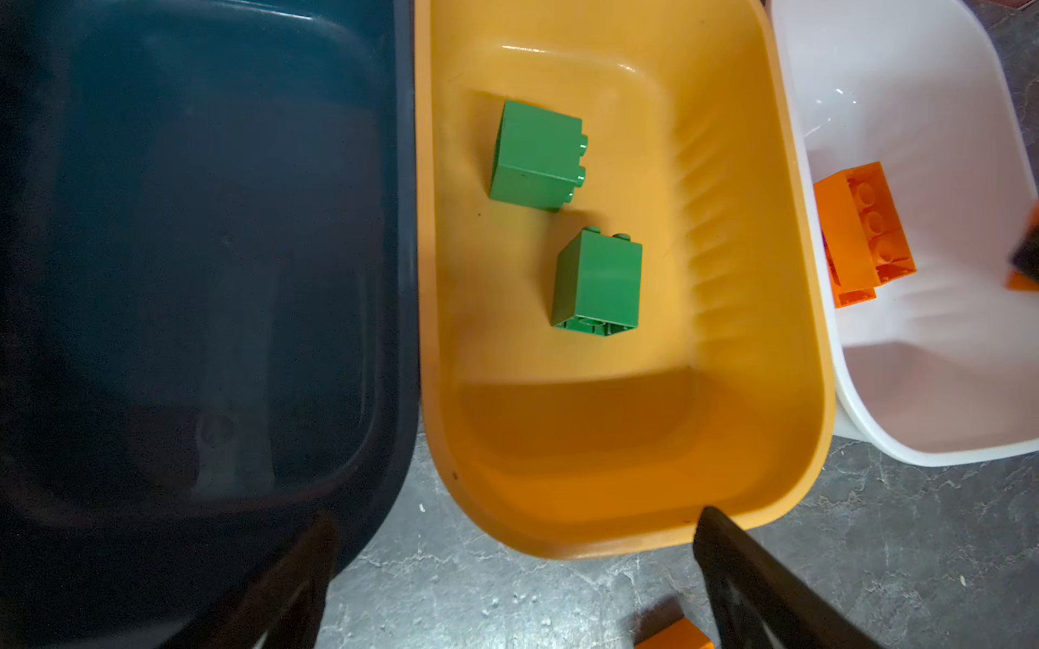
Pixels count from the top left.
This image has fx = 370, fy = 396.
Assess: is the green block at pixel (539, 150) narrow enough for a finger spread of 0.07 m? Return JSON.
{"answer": true}
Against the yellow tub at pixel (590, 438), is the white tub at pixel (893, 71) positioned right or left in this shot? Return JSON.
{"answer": "right"}
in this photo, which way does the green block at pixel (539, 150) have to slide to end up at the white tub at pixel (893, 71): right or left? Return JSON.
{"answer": "right"}
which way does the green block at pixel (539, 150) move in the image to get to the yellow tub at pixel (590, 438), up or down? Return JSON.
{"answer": "down"}
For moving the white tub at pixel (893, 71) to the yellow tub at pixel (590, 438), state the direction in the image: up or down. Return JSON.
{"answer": "down"}
